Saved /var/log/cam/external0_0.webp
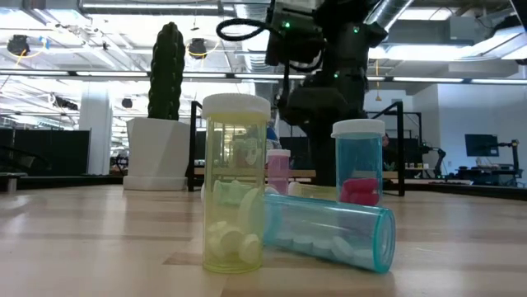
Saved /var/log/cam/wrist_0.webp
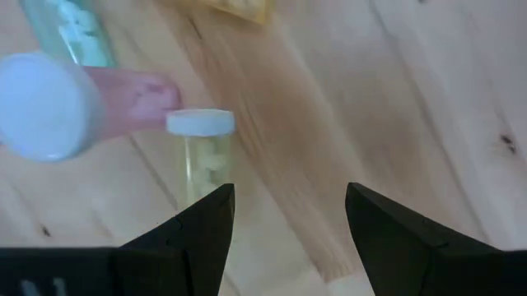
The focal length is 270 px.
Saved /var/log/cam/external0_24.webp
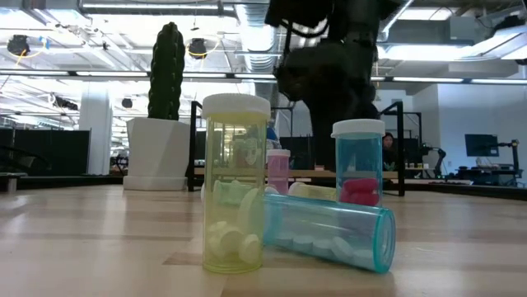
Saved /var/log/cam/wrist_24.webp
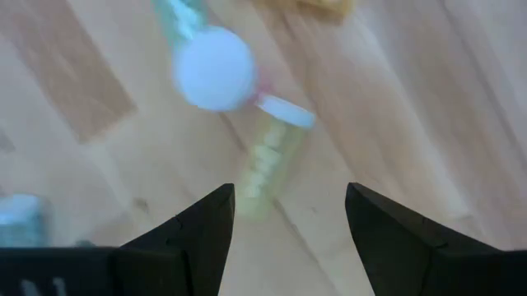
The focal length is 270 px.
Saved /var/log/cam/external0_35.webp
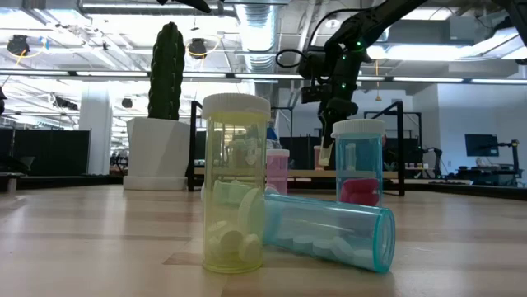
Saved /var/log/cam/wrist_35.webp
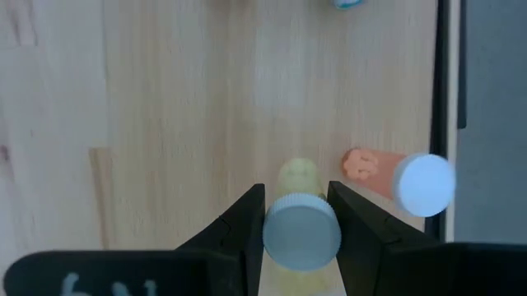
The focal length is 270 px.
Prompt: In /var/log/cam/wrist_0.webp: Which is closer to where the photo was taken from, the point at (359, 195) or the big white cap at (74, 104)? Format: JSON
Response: {"result": "big white cap at (74, 104)"}

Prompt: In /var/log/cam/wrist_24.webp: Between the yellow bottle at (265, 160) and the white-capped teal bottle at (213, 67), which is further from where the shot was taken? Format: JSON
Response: {"result": "yellow bottle"}

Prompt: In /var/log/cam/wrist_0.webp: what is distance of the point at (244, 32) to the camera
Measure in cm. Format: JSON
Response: {"result_cm": 11.4}

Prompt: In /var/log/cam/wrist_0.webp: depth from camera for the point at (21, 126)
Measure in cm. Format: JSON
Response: {"result_cm": 6.5}

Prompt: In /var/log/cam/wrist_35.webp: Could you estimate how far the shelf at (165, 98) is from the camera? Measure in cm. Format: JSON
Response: {"result_cm": 15.0}

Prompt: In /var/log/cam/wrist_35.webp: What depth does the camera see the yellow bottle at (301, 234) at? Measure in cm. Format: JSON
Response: {"result_cm": 8.6}

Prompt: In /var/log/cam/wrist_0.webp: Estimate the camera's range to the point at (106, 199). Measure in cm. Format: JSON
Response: {"result_cm": 14.0}

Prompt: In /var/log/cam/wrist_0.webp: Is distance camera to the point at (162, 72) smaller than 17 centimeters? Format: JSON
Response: {"result": true}

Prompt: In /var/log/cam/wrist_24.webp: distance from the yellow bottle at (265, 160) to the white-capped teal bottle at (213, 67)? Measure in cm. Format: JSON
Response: {"result_cm": 7.7}

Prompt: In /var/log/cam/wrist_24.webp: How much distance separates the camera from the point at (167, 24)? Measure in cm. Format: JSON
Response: {"result_cm": 14.1}

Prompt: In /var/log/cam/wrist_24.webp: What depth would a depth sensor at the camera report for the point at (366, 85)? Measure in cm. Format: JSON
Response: {"result_cm": 13.8}

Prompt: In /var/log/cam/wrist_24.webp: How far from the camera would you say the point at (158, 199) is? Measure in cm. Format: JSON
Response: {"result_cm": 16.6}

